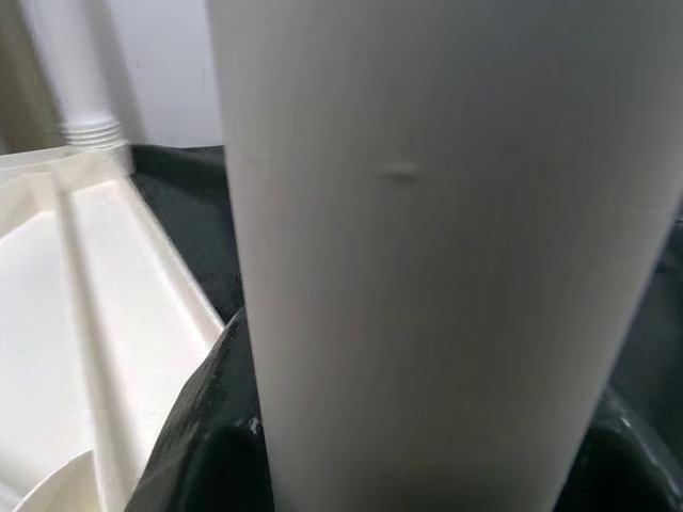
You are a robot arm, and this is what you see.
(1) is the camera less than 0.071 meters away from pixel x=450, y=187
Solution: Yep.
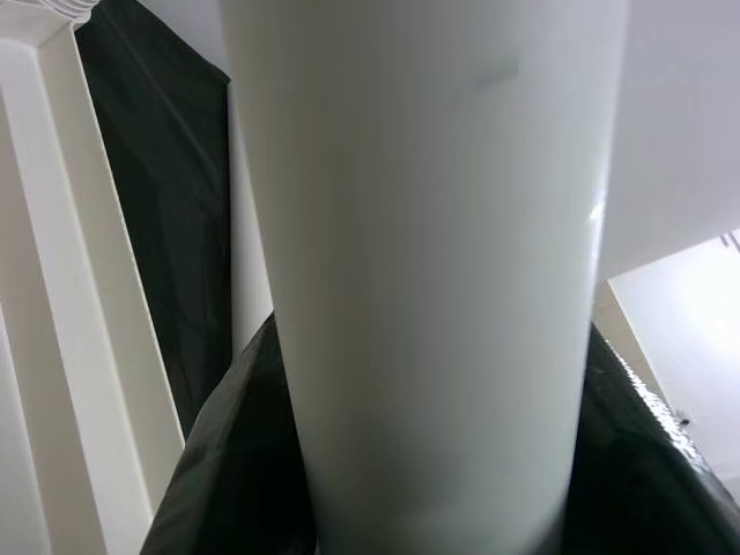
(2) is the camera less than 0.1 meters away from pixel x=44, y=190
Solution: Nope.
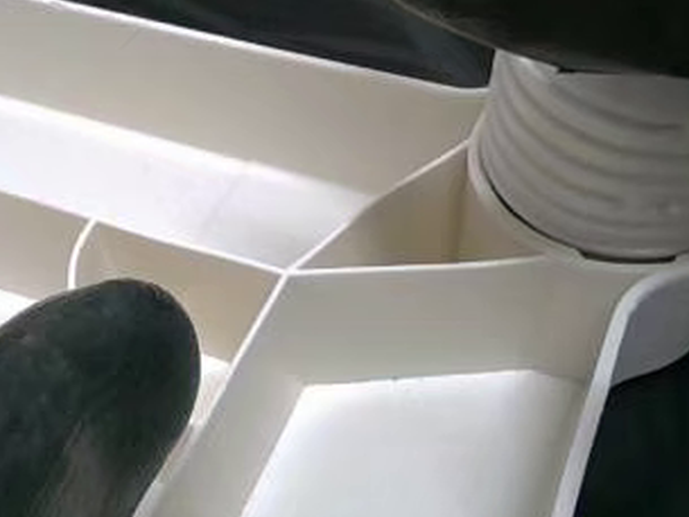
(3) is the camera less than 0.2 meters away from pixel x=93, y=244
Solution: Yep.
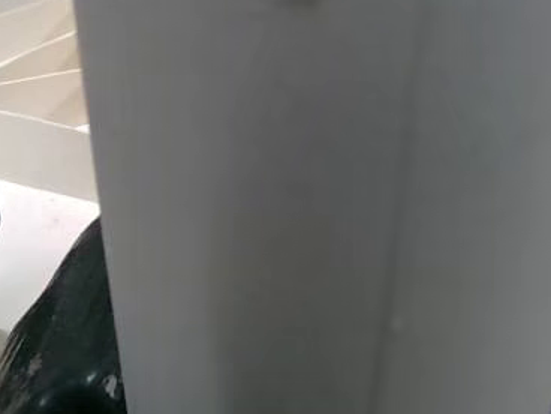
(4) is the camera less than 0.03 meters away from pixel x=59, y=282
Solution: Nope.
